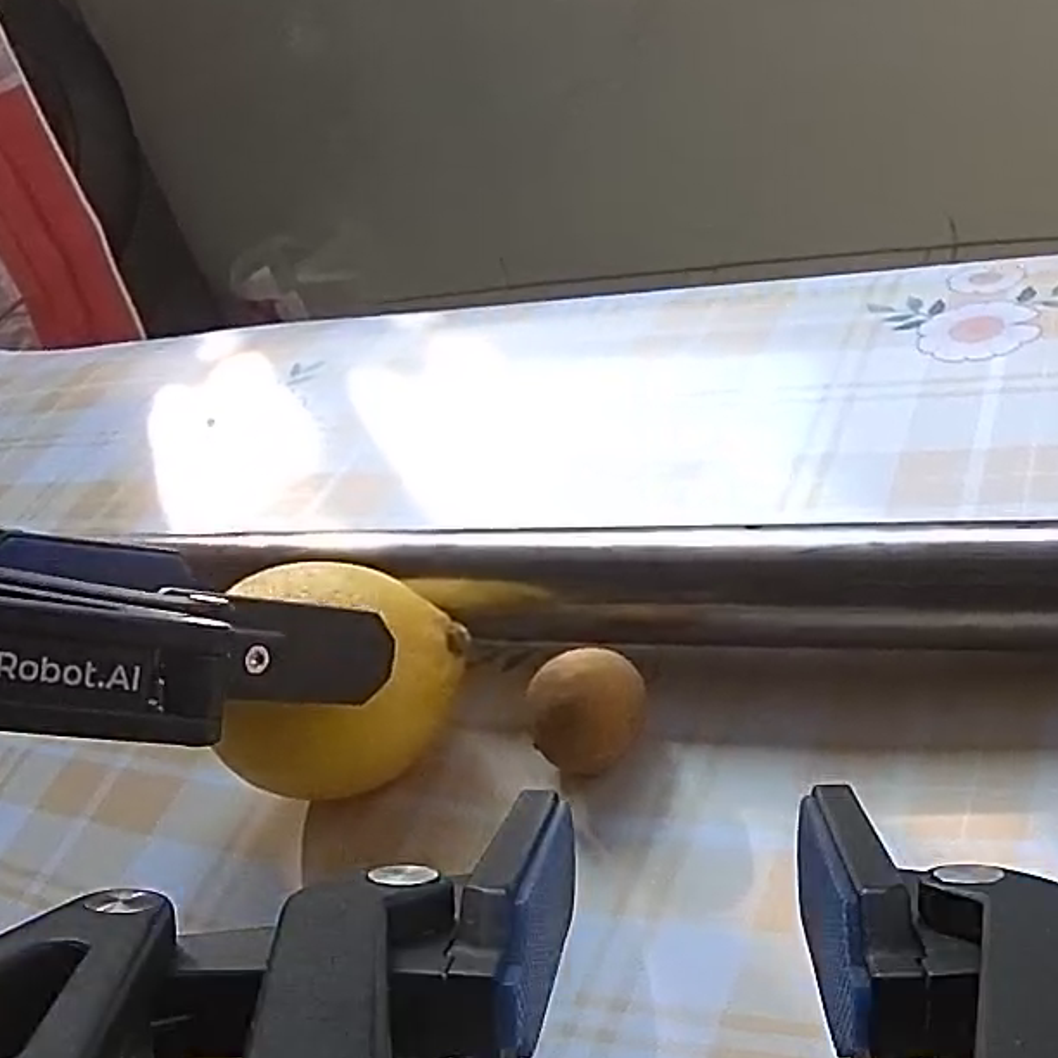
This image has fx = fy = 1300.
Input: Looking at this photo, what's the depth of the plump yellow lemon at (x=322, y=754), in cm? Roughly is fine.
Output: 27cm
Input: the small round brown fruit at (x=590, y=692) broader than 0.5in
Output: yep
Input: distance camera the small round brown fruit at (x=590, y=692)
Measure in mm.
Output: 275mm
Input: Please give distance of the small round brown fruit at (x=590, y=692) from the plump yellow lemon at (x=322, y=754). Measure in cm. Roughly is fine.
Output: 6cm
